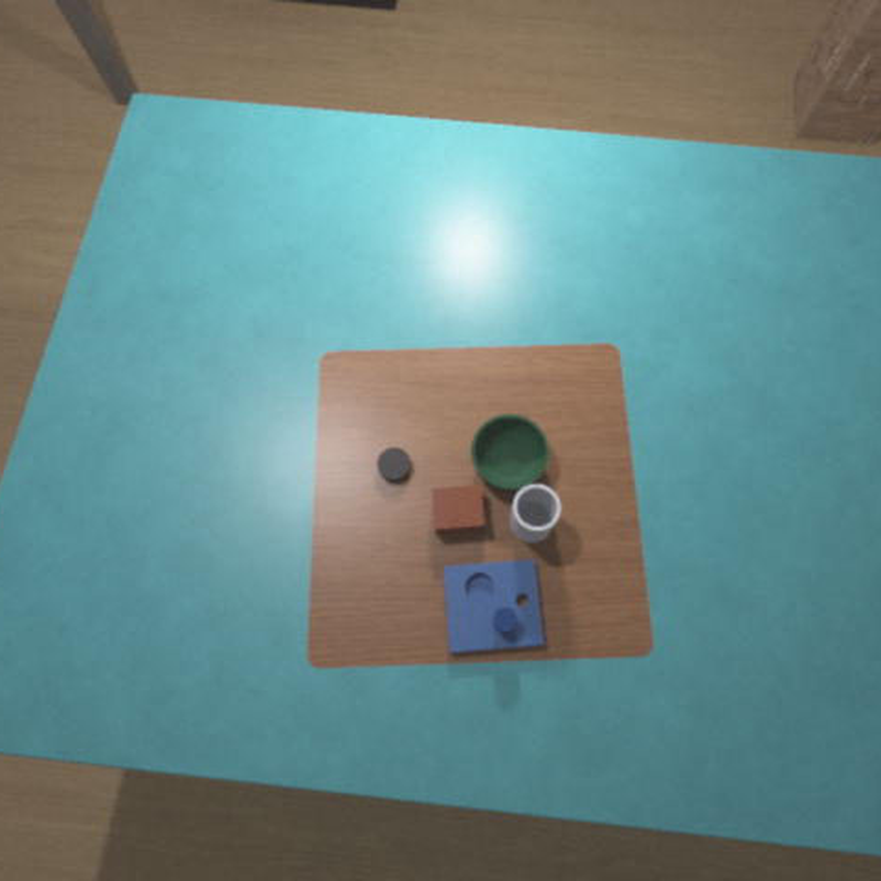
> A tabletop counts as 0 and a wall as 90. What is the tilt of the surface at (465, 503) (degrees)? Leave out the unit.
0
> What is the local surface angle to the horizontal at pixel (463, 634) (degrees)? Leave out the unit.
0
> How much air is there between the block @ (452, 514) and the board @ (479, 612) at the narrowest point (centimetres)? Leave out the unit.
4
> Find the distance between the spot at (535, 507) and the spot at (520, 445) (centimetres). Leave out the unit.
9
